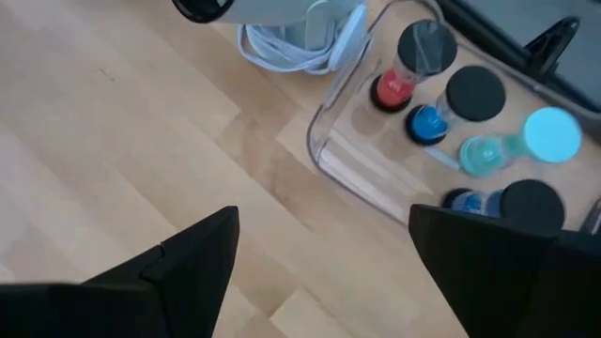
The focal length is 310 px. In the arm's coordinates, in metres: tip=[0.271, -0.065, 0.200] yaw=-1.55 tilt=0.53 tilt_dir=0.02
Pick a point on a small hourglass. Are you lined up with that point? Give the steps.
Small hourglass: pixel (547, 140)
Going straight down, the gripper lands at: (309, 220)
Error right in the picture ≈ 0.184 m
Error up in the picture ≈ 0.061 m
Picture right, in the arm's axes = (cos(yaw), sin(yaw)) = (cos(-1.55), sin(-1.55)) = (0.021, -1.000)
Picture up, in the arm's axes = (-sin(yaw), cos(yaw)) = (1.000, 0.021)
Move = error right × picture right + error up × picture up = 0.184 × (0.021, -1.000) + 0.061 × (1.000, 0.021) = (0.065, -0.183) m
New position = tip + move = (0.271, -0.065) + (0.065, -0.183) = (0.336, -0.248) m
Distance to move = √(0.065² + (-0.183)²) = 0.194 m
Lined up (within 0.02 m)? 0.194 ≥ 0.02, so no
